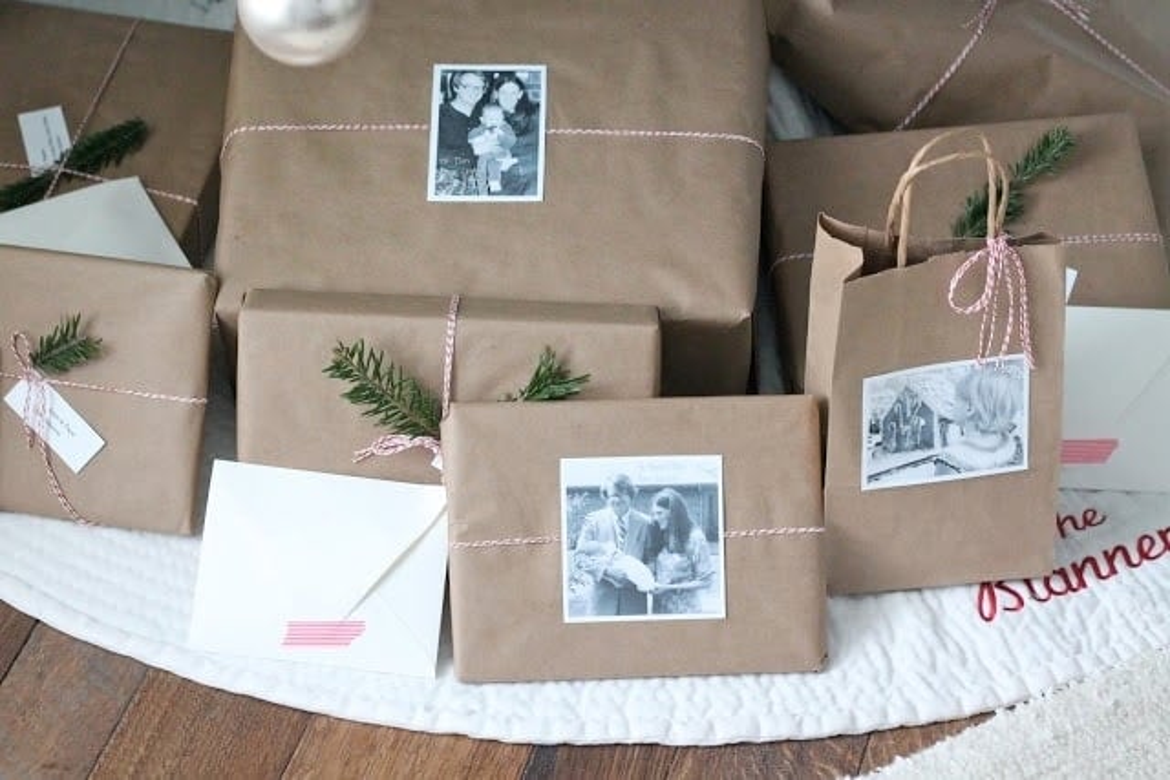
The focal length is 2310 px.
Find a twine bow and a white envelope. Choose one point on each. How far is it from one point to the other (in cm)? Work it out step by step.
Twine bow: at (41, 419), depth: about 146.8 cm
White envelope: at (320, 569), depth: about 141.9 cm
Offset in the image plane: about 20.5 cm
Depth offset = 146.8 - 141.9 = 4.9 cm
Straight-line distance = sqrt(offset in the image plane^2 + depth offset^2) = sqrt(20.5^2 + 4.9^2) = 21.1 cm
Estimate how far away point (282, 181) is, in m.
1.49
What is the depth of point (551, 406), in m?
1.40
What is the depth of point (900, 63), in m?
1.60
